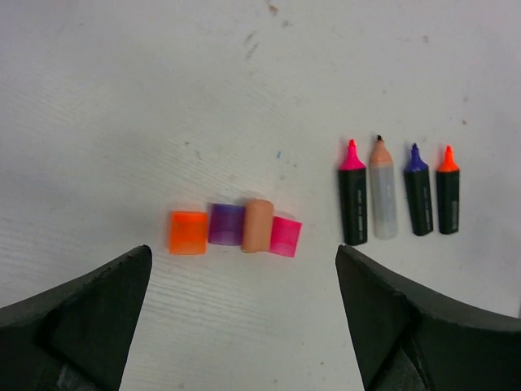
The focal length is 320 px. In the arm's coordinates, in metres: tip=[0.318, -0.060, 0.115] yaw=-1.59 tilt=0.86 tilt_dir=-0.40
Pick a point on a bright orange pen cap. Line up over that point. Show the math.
Bright orange pen cap: pixel (189, 226)
Going straight down, the gripper lands at: (201, 223)
Error right in the image: about -0.010 m
Error up in the image: about -0.001 m
Image right, in the arm's axes = (cos(yaw), sin(yaw)) = (cos(-1.59), sin(-1.59)) = (-0.019, -1.000)
Image up, in the arm's axes = (-sin(yaw), cos(yaw)) = (1.000, -0.019)
Move = error right * image right + error up * image up = -0.010 * (-0.019, -1.000) + (-0.001) * (1.000, -0.019) = (-0.001, 0.010) m
Goal = tip + move = (0.318, -0.060) + (-0.001, 0.010) = (0.317, -0.050) m
Length of the move = sqrt((-0.001)^2 + 0.010^2) = 0.010 m
Already lined up (within 0.02 m)? 0.010 < 0.02, so yes
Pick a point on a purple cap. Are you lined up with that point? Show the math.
Purple cap: pixel (226, 220)
Going straight down, the gripper lands at: (201, 223)
Error right in the image: about 0.019 m
Error up in the image: about 0.001 m
Image right, in the arm's axes = (cos(yaw), sin(yaw)) = (cos(-1.59), sin(-1.59)) = (-0.019, -1.000)
Image up, in the arm's axes = (-sin(yaw), cos(yaw)) = (1.000, -0.019)
Move = error right * image right + error up * image up = 0.019 * (-0.019, -1.000) + 0.001 * (1.000, -0.019) = (0.001, -0.019) m
Goal = tip + move = (0.318, -0.060) + (0.001, -0.019) = (0.319, -0.079) m
Length of the move = sqrt(0.001^2 + (-0.019)^2) = 0.019 m
Lined up (within 0.02 m)? 0.019 < 0.02, so yes
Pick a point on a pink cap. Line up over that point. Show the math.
Pink cap: pixel (285, 231)
Going straight down, the gripper lands at: (201, 223)
Error right in the image: about 0.069 m
Error up in the image: about -0.011 m
Image right, in the arm's axes = (cos(yaw), sin(yaw)) = (cos(-1.59), sin(-1.59)) = (-0.019, -1.000)
Image up, in the arm's axes = (-sin(yaw), cos(yaw)) = (1.000, -0.019)
Move = error right * image right + error up * image up = 0.069 * (-0.019, -1.000) + (-0.011) * (1.000, -0.019) = (-0.012, -0.069) m
Goal = tip + move = (0.318, -0.060) + (-0.012, -0.069) = (0.306, -0.129) m
Length of the move = sqrt((-0.012)^2 + (-0.069)^2) = 0.070 m
Already lined up (within 0.02 m)? 0.070 >= 0.02, so no
